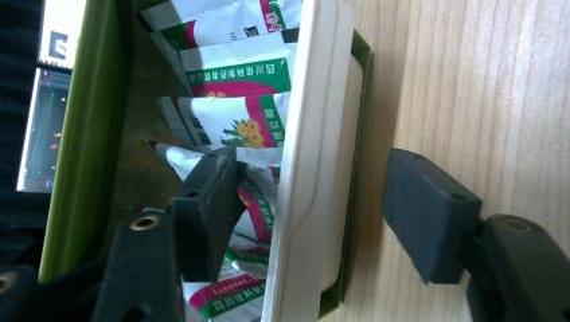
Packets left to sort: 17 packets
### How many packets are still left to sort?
17 packets

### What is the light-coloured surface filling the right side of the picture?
A wood-grain tabletop

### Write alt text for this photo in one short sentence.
A robot gripper straddles the pale rim of a green container filled with printed packets.

### depth from camera for the white tray wall at 316,101
Reply in plain English.
Looks like 96 millimetres.

### Compute the norm of the vector from the white tray wall at 316,101 to the sachets at 235,121. Reply in plain English.
Just about 46 millimetres.

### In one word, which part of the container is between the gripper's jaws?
Rim

### Please estimate how far point 34,168 lies from point 265,219. Reply in plain English.
They're about 1967 millimetres apart.

